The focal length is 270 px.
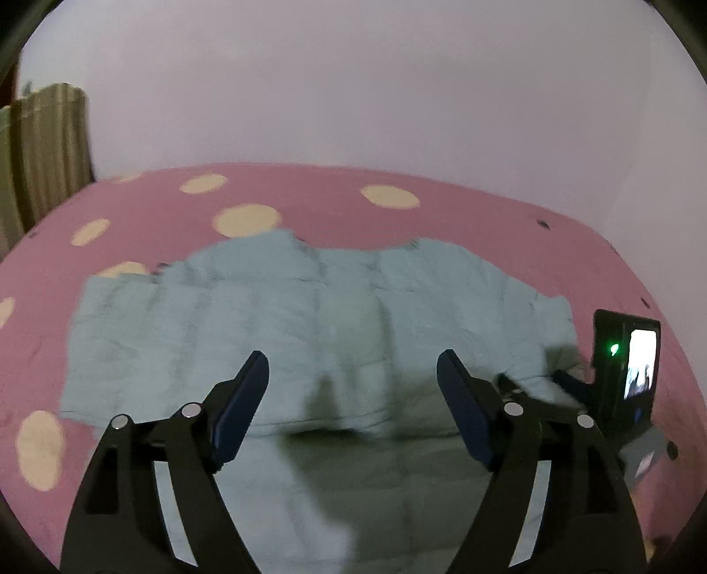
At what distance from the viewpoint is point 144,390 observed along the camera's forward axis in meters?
0.154

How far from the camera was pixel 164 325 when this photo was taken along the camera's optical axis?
0.205 meters

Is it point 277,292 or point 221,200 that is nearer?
point 277,292

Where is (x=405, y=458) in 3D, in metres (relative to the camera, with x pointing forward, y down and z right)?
(0.156, 0.116, 0.035)

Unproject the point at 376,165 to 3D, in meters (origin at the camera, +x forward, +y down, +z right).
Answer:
(0.574, -0.277, 0.052)

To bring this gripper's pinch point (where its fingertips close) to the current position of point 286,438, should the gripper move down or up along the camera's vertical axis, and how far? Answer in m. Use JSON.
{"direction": "down", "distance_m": 0.064}

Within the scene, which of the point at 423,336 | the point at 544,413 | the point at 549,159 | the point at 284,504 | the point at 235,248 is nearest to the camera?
the point at 544,413

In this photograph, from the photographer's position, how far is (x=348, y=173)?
54.5cm

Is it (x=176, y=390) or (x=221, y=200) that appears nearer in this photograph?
(x=176, y=390)

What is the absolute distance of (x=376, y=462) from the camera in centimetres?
15.2

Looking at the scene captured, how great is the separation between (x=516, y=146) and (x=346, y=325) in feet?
1.960

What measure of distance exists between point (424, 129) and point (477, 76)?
0.186 metres

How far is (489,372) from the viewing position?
0.208 m

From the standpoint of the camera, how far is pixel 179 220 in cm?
37.7

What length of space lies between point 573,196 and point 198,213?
35.34 inches

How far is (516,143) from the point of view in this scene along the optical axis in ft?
1.611

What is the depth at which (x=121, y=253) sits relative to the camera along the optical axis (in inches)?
11.93

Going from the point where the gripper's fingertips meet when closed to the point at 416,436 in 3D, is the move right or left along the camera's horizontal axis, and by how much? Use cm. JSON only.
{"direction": "right", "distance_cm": 4.5}

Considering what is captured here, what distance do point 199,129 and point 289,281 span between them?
574 mm

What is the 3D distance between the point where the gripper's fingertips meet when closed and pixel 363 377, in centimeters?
7.5

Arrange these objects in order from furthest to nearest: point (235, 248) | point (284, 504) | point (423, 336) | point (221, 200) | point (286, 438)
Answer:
point (221, 200)
point (235, 248)
point (423, 336)
point (286, 438)
point (284, 504)

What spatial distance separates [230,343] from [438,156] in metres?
0.565

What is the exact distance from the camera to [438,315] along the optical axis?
254 millimetres

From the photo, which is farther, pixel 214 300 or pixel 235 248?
pixel 235 248

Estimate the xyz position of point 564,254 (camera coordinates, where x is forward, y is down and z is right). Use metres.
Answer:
(0.428, -0.068, 0.429)

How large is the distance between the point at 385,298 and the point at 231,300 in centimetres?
14.9

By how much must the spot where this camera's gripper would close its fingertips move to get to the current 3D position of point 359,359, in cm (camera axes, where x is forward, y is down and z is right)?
(7.9, 2.2, 0.5)
